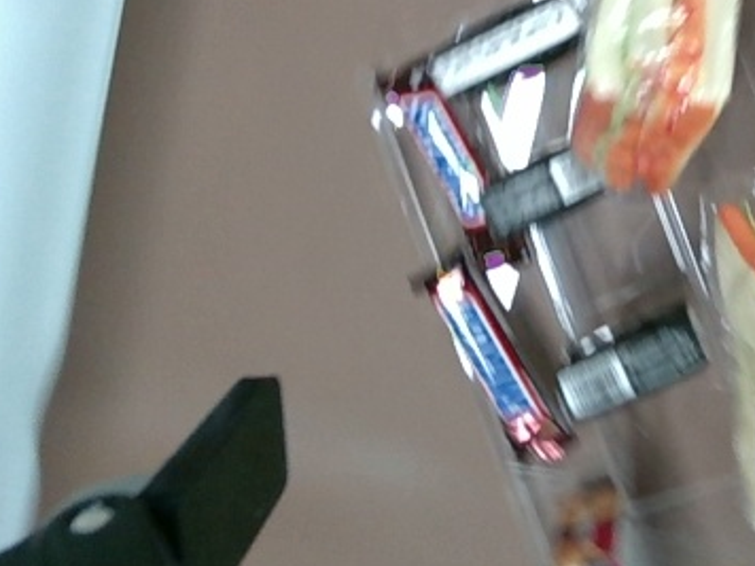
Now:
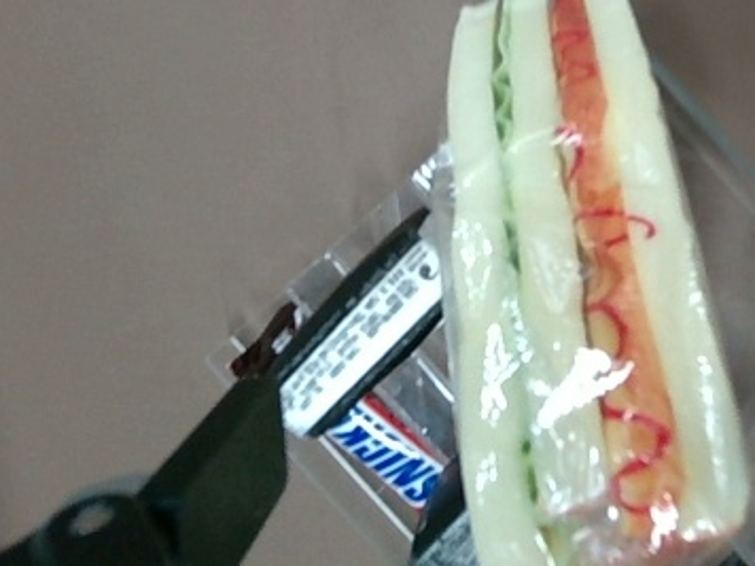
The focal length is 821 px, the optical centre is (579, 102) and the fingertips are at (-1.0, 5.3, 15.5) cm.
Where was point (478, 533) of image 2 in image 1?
[594, 70]
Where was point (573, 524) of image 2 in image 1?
[643, 73]
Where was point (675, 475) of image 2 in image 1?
[697, 68]
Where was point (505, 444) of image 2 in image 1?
[618, 38]
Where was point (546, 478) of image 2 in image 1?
[634, 49]
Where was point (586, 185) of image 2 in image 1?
out of view
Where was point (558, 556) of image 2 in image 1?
[630, 83]
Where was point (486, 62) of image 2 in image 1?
out of view
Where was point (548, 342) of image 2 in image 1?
[650, 2]
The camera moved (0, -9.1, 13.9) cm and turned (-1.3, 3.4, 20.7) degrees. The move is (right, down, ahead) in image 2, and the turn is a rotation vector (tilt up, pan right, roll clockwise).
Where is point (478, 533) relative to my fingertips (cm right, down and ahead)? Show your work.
Same point in image 1: (594, 70)
Lens distortion: small
Corrected for the turn = (594, 70) rotated by (1.3, -3.4, -20.7) degrees = (531, 57)
Disparity in y = 57 - 533 = -476 px
Pixels from centre = 57 - 102 = -45 px
Depth = (focal length * move down - pixels from centre * move ahead) / disparity = (821 * (-9.1) - (-45) * 13.9) / (-476) = (-7471.1 - (-625.5)) / (-476) = -6845.6 / (-476) = 14.4 cm
Right of the camera = (x - centre x) * depth / focal length = (478 - 579) * 14.4 / 821 = -1.8 cm
Down from the camera = (y - centre y) * depth / focal length = (533 - 102) * 14.4 / 821 = 7.6 cm
From the fingertips = (right, down, depth) - fingertips = (-1.8, 7.6, 14.4) - (-1.0, 5.3, 15.5) = (-0.8, 2.3, -1.1) cm
Between the fingers? no
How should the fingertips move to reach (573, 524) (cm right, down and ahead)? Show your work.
Same point in image 1: (643, 73)
Lens distortion: small
Corrected for the turn = (643, 73) rotated by (1.3, -3.4, -20.7) degrees = (578, 43)
Disparity in y = 43 - 524 = -481 px
Pixels from centre = 43 - 102 = -59 px
Depth = (focal length * move down - pixels from centre * move ahead) / disparity = (821 * (-9.1) - (-59) * 13.9) / (-481) = (-7471.1 - (-820.1)) / (-481) = -6651 / (-481) = 13.8 cm
Right of the camera = (x - centre x) * depth / focal length = (573 - 579) * 13.8 / 821 = -0.1 cm
Down from the camera = (y - centre y) * depth / focal length = (524 - 102) * 13.8 / 821 = 7.1 cm
From the fingertips = (right, down, depth) - fingertips = (-0.1, 7.1, 13.8) - (-1.0, 5.3, 15.5) = (0.9, 1.8, -1.7) cm
Between the fingers? maybe
